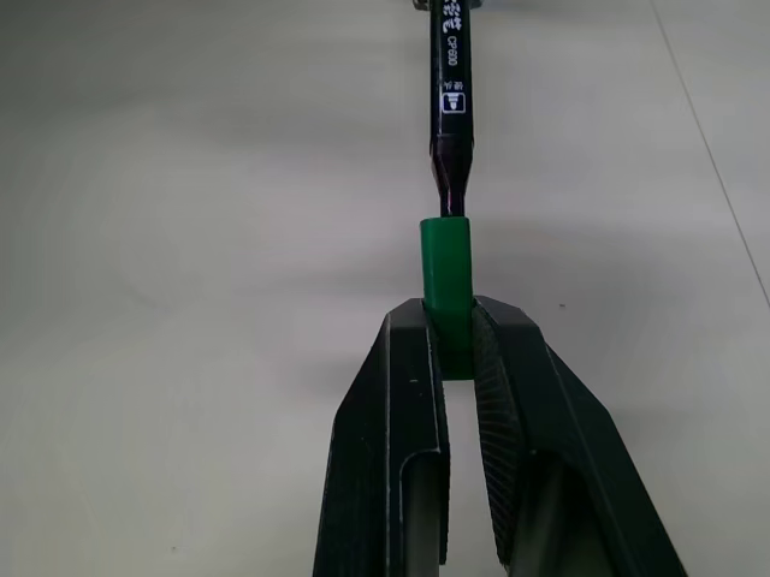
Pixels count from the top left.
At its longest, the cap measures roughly 1.3 in.
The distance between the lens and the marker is 4.4 in.
